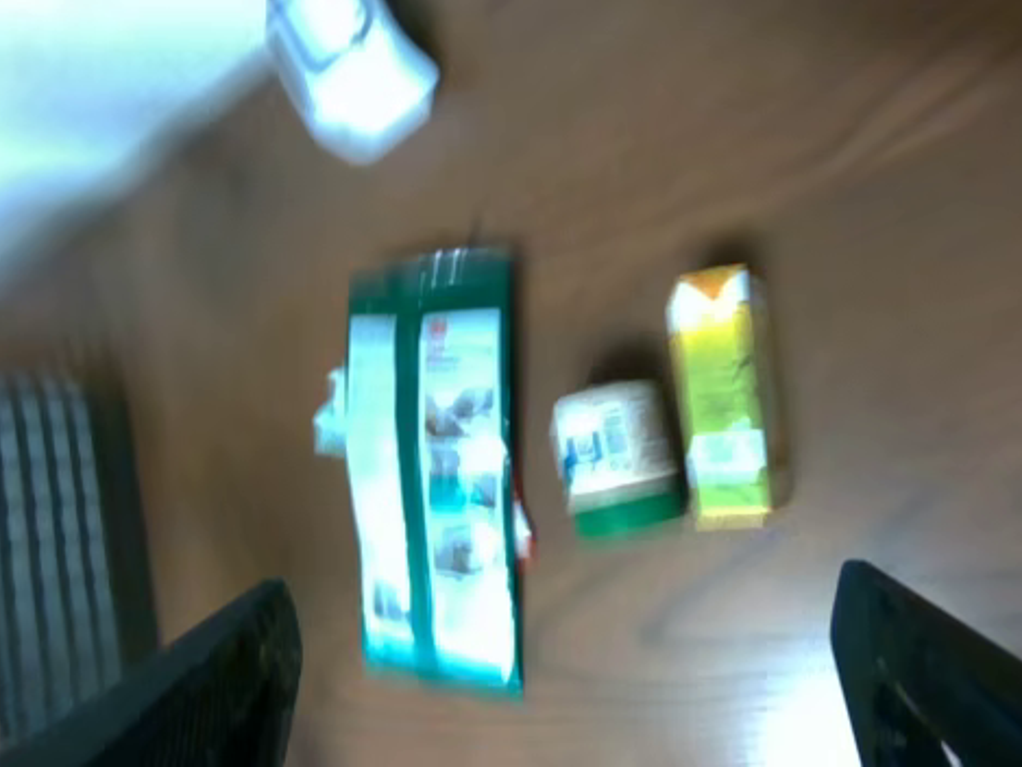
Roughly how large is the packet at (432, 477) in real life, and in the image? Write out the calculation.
Physical size: about 30.7 cm
Endpoints: (423, 257), (441, 681)
Size in the image = sqrt((441 - 423)^2 + (681 - 257)^2) = 424 px
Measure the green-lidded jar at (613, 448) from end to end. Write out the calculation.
Physical size: about 8.5 cm
Endpoints: (598, 386), (634, 534)
Size in the image = sqrt((634 - 598)^2 + (534 - 386)^2) = 152 px
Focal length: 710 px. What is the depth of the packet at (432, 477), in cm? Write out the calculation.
Distance = focal length * physical size / size in the image = 710 * 30.7 / 424 = 51.4 cm
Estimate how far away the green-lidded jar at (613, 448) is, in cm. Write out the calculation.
Distance = focal length * physical size / size in the image = 710 * 8.5 / 152 = 39.7 cm
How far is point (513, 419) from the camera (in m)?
0.50
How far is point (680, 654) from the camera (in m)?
0.44
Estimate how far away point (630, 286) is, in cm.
46.4
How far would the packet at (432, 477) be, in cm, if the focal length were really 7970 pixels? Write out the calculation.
Distance = focal length * physical size / size in the image = 7970 * 30.7 / 424 = 577.1 cm
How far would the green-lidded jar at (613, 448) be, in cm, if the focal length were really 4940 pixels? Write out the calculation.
Distance = focal length * physical size / size in the image = 4940 * 8.5 / 152 = 276.2 cm
